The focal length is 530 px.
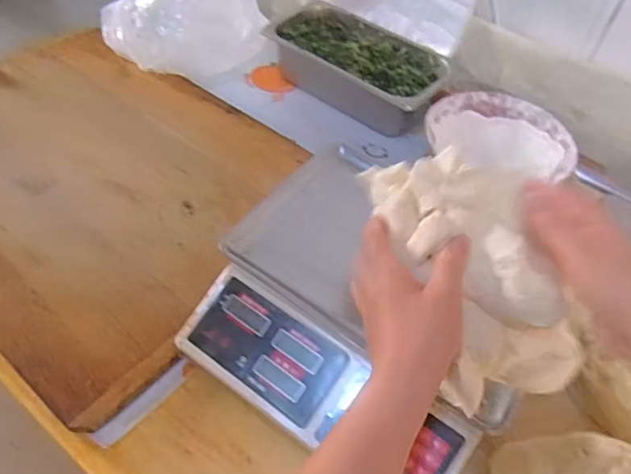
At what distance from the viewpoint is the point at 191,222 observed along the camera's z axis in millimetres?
707

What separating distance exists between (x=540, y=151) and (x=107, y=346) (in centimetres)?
64.0

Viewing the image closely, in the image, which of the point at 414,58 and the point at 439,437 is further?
the point at 414,58

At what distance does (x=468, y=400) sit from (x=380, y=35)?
0.698m

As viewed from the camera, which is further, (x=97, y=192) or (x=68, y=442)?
(x=97, y=192)

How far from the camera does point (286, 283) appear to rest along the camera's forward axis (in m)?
0.554

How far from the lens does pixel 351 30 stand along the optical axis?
0.959 m

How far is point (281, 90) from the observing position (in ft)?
3.059

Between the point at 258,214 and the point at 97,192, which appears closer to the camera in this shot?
the point at 258,214

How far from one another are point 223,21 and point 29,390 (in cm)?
60.6

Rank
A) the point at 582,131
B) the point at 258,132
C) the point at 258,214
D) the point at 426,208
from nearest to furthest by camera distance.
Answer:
the point at 426,208 → the point at 258,214 → the point at 258,132 → the point at 582,131

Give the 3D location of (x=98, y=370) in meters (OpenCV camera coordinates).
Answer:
(-0.238, 0.145, 0.570)

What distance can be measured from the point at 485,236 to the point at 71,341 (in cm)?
45.2

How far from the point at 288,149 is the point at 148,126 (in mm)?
223

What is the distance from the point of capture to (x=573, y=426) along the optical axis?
24.16 inches

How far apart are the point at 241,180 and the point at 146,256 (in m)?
0.173

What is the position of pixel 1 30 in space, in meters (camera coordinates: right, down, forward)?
(-0.654, -0.428, 1.092)

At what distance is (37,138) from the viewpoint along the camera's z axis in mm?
779

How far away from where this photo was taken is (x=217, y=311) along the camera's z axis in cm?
58.2

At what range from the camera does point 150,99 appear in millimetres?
854

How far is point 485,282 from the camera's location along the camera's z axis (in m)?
0.407

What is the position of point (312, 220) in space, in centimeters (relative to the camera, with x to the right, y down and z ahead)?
(-0.5, -1.9, 60.4)

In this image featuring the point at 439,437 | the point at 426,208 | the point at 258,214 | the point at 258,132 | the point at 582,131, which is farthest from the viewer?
the point at 582,131
